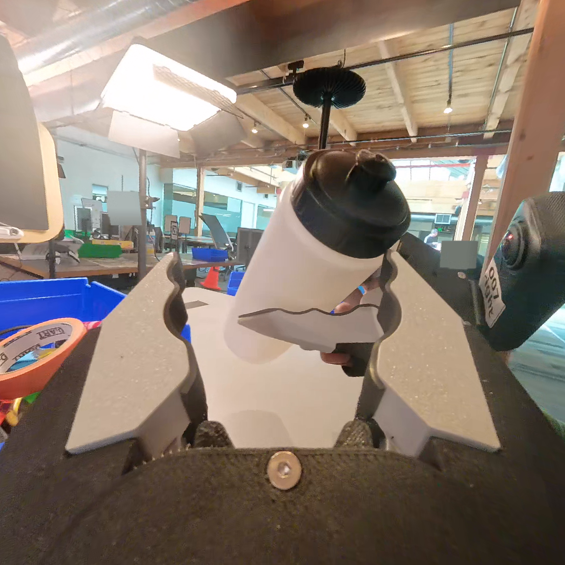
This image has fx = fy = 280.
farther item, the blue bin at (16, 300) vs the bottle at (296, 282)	the blue bin
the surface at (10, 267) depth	1.71 metres
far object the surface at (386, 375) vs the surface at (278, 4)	the surface at (278, 4)
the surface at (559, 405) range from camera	2.05 metres
